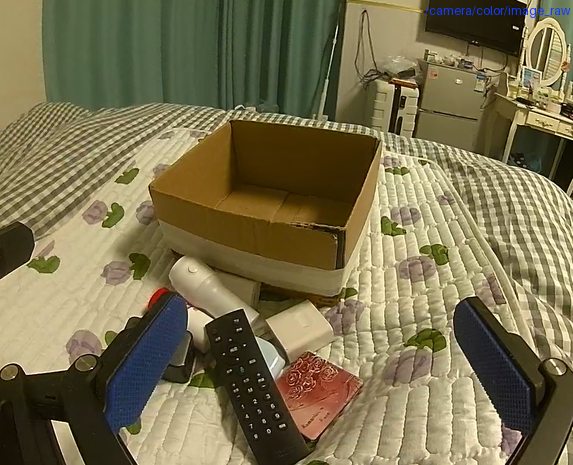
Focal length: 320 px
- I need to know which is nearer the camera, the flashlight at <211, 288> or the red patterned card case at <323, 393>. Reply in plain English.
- The red patterned card case is the nearer one.
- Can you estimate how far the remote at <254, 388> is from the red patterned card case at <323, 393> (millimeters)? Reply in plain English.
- I get 58 millimetres.
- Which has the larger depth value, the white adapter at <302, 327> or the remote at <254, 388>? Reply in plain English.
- The white adapter is the more distant one.
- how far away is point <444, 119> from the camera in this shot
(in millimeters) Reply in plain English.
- Its depth is about 1697 millimetres.
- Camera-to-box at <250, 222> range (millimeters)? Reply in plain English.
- It's about 285 millimetres away.
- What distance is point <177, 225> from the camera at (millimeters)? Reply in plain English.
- It's 333 millimetres away.
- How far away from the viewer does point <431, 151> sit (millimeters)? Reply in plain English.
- Point <431, 151> sits about 601 millimetres away.
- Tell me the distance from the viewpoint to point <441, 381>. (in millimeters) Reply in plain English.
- Estimated at 183 millimetres.
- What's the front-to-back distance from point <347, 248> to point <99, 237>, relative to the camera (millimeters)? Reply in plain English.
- It's 95 millimetres farther away.
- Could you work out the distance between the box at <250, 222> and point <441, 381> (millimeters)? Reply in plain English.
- Roughly 204 millimetres.
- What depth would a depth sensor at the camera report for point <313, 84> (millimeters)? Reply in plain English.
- Close to 2178 millimetres.
